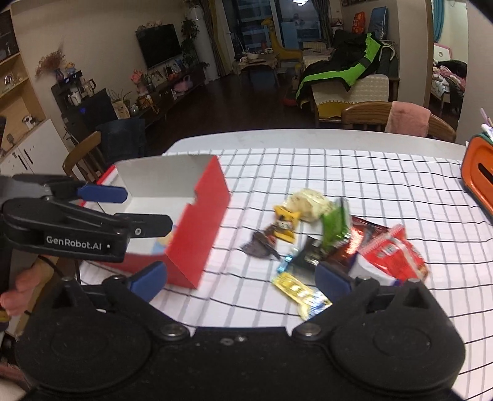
(1) After a left-right flip of the image, is the red packet @ 394,253 to the right or left of the yellow bar?
Solution: left
(2) An arrow drawn on the photo from the red packet @ 394,253 to the yellow bar points which way horizontally, right or left?
Solution: left
